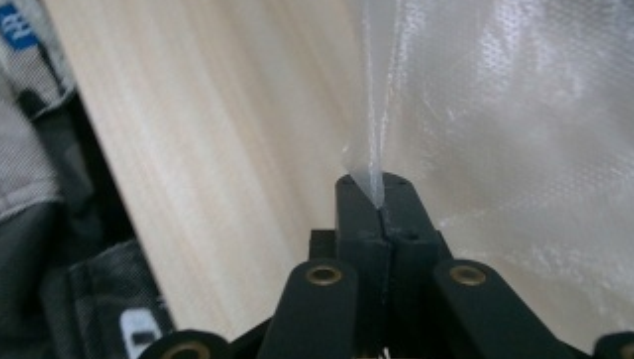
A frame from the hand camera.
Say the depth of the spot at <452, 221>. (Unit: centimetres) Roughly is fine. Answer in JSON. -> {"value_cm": 14}
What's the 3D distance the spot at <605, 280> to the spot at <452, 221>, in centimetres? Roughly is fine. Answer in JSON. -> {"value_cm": 6}
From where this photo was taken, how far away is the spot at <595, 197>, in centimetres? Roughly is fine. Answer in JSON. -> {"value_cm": 15}
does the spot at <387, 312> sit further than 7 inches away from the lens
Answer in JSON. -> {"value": false}
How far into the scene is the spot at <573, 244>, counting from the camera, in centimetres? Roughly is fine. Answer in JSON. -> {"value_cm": 15}
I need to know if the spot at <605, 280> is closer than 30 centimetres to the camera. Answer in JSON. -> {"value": true}
